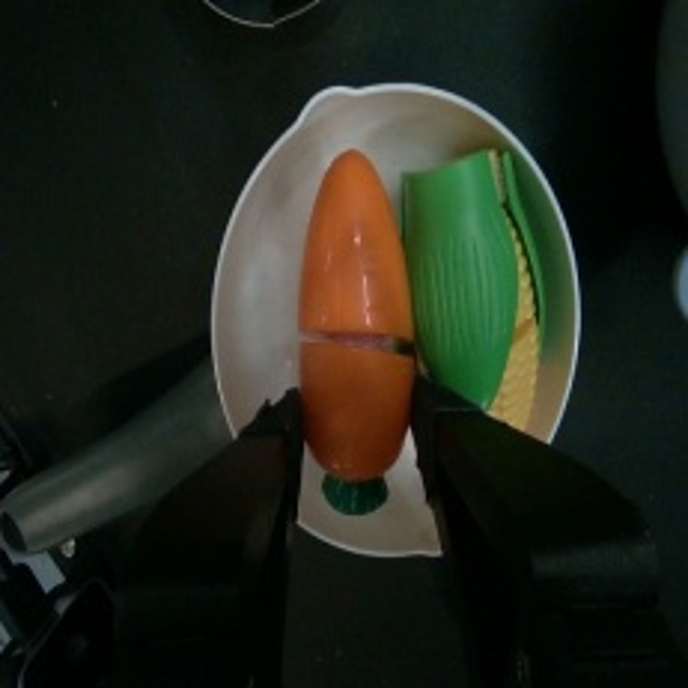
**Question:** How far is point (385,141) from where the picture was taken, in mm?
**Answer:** 155mm.

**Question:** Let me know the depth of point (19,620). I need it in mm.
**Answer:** 191mm.

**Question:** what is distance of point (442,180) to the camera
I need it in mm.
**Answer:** 130mm.

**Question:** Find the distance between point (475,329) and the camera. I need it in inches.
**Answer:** 5.2in.

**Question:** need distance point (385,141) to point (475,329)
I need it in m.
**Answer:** 0.058m.

